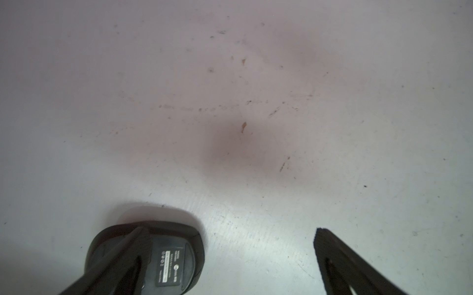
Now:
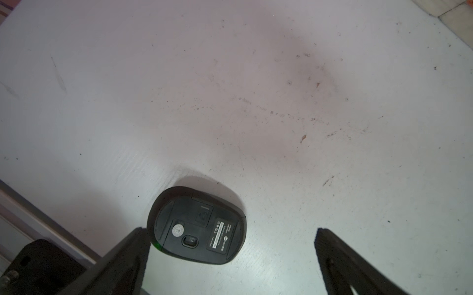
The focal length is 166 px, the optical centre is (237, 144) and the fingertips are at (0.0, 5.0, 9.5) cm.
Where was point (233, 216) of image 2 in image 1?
[179, 239]
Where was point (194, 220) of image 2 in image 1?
[132, 260]
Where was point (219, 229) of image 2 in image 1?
[165, 259]
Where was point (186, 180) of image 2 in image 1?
[127, 214]
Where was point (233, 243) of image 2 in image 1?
[188, 269]
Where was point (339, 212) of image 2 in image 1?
[306, 194]
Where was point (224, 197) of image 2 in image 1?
[173, 219]
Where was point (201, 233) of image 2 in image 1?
[144, 271]
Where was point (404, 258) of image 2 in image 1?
[393, 220]
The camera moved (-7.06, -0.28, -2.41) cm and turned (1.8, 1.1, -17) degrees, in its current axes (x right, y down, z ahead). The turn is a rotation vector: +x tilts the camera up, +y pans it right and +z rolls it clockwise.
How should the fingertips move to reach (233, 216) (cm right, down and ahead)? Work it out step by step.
Match in image 1: (179, 239)
Lens distortion: small
With the camera's turn undone = (179, 239) rotated by (-1.8, -1.1, 17) degrees = (148, 225)
Parallax in x = 148 - 233 = -85 px
Pixels from centre = 148 - 237 = -89 px
Depth = (focal length * move right - pixels from centre * move ahead) / parallax = (166 * (-7.06) - (-89) * (-2.41)) / (-85) = (-1171.96 - 214.49) / (-85) = -1386.45 / (-85) = 16.3 cm
Right of the camera: about -0.3 cm
Down from the camera: about 6.6 cm
From the fingertips = (right, down, depth) - fingertips = (-0.3, 6.6, 16.3) - (0.0, 5.0, 9.5) = (-0.3, 1.6, 6.8) cm
Between the fingers? no
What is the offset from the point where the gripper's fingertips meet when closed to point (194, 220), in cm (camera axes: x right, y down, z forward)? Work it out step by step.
Match in image 1: (132, 260)
Lens distortion: small
With the camera's turn undone = (132, 260) rotated by (-1.8, -1.1, 17) degrees = (94, 232)
Parallax in x = 94 - 194 = -100 px
Pixels from centre = 94 - 237 = -143 px
Depth = (focal length * move right - pixels from centre * move ahead) / parallax = (166 * (-7.06) - (-143) * (-2.41)) / (-100) = (-1171.96 - 344.63) / (-100) = -1516.59 / (-100) = 15.2 cm
Right of the camera: about -4.0 cm
Down from the camera: about 6.5 cm
From the fingertips = (right, down, depth) - fingertips = (-4.0, 6.5, 15.2) - (0.0, 5.0, 9.5) = (-4.0, 1.5, 5.7) cm
Between the fingers? no
